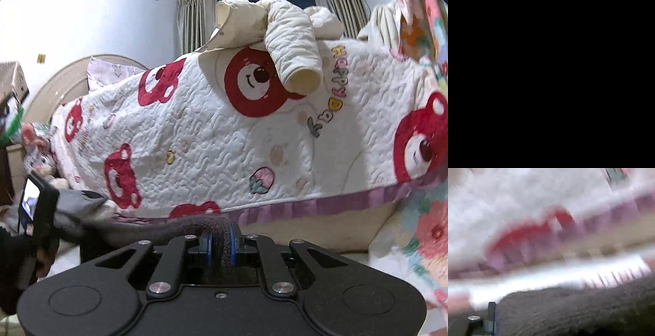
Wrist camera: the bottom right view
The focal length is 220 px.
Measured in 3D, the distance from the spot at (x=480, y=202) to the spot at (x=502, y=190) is 4.6 centimetres.
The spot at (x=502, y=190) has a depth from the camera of 40.2 centimetres.
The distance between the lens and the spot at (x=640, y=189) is 45.0 centimetres.
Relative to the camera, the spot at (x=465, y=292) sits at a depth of 43.3 centimetres.
